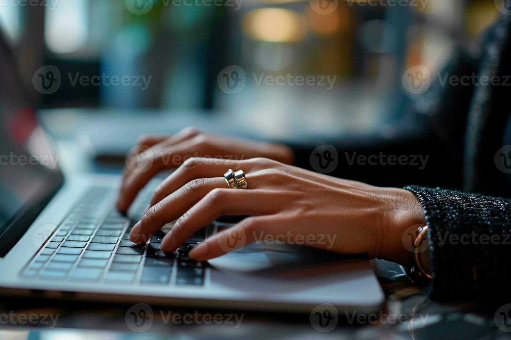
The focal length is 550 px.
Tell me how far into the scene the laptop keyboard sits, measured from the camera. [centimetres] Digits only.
36.4
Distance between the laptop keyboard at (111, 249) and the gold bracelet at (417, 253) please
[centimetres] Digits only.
19.9
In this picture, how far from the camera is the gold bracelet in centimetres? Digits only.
35.0
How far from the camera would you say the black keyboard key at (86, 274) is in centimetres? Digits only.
32.6
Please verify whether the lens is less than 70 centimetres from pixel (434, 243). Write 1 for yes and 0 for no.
1
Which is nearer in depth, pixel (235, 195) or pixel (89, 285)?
pixel (89, 285)
